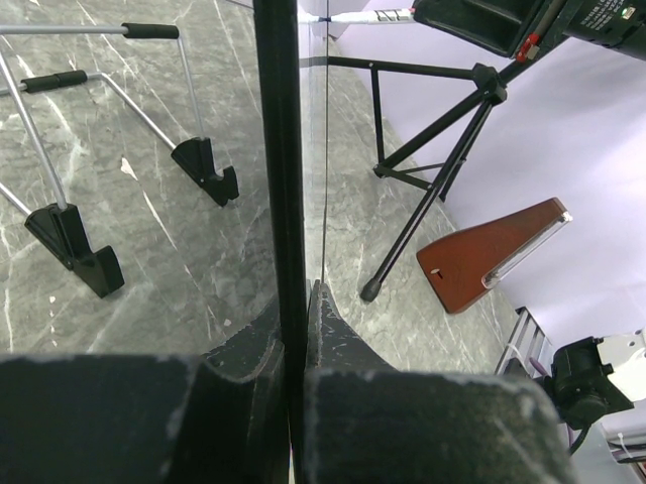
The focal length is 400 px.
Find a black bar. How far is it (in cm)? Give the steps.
Location: (73, 78)
Endpoints: (26, 86), (86, 76)
Apparent span = √((86 - 26)² + (86 - 76)²) = 61 px
Physical span ≈ 5.2 cm
Distance = focal length · physical span / apparent span = 400 · 5.2 / 61 = 34.1 cm
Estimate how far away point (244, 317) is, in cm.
35.0
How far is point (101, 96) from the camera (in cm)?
36.6
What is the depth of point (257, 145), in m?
0.49
